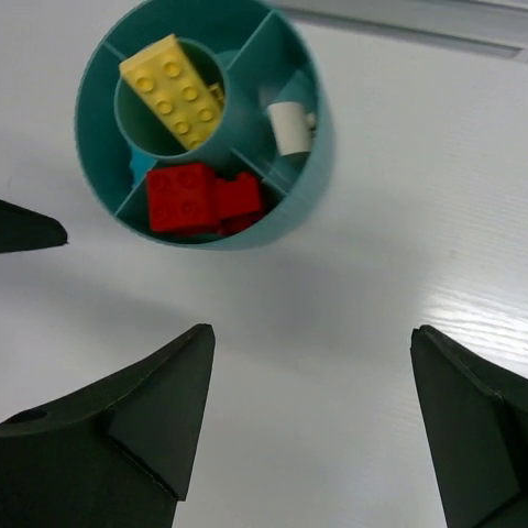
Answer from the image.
**To centre the yellow brick @ 161,74 in the photo, should the yellow brick @ 161,74 be slid right or left, as seen from the camera?**
Right.

**Should a rope on the red lego @ 180,191 be pulled leftwards to centre it in the frame?**
No.

